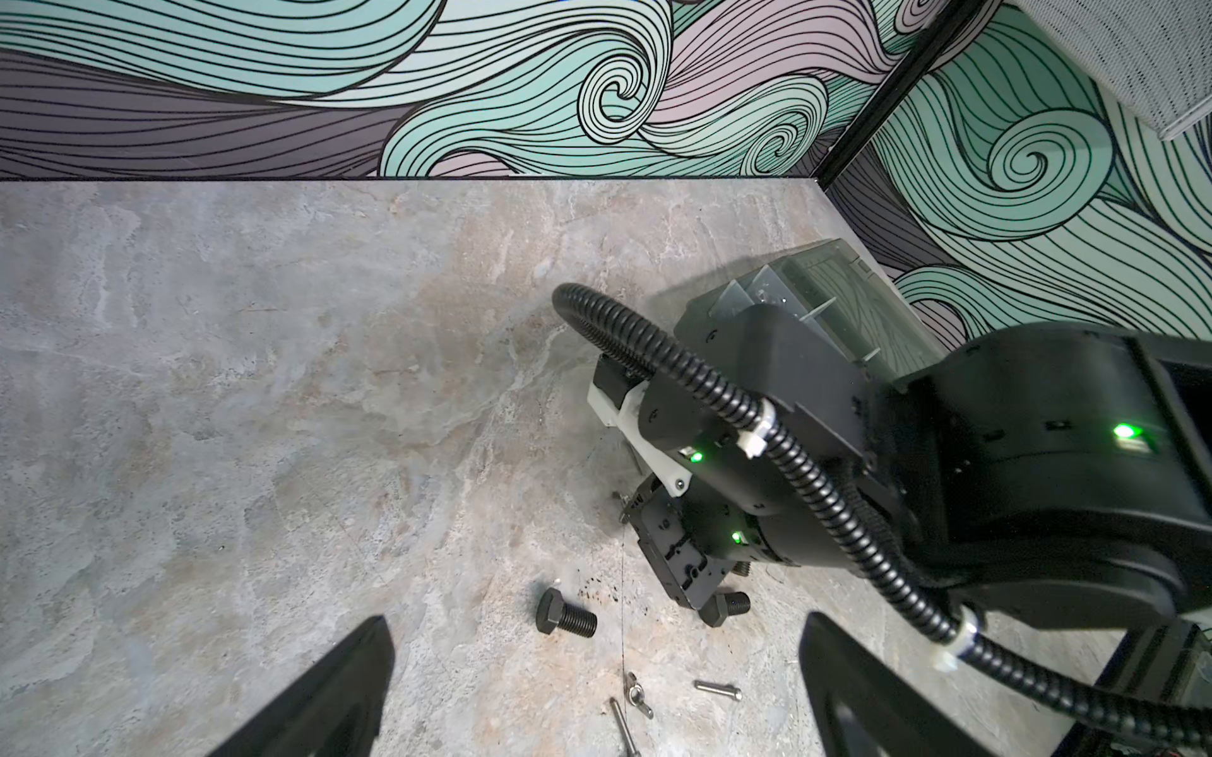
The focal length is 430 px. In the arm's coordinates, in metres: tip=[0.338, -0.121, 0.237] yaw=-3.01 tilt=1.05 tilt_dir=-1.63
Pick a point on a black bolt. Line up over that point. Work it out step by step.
Black bolt: pixel (557, 616)
Going straight down, the gripper lands at: (493, 651)
Error right in the image ≈ 0.039 m
Error up in the image ≈ 0.018 m
Image right, in the arm's axes = (cos(yaw), sin(yaw)) = (cos(-3.01), sin(-3.01)) = (-0.991, -0.131)
Image up, in the arm's axes = (-sin(yaw), cos(yaw)) = (0.131, -0.991)
Move = error right · image right + error up · image up = 0.039 · (-0.991, -0.131) + 0.018 · (0.131, -0.991) = (-0.036, -0.023) m
Goal = tip + move = (0.338, -0.121) + (-0.036, -0.023) = (0.302, -0.144) m
Distance to move = √((-0.036)² + (-0.023)²) = 0.043 m
Lined up already (within 0.02 m)? 0.043 ≥ 0.02, so no
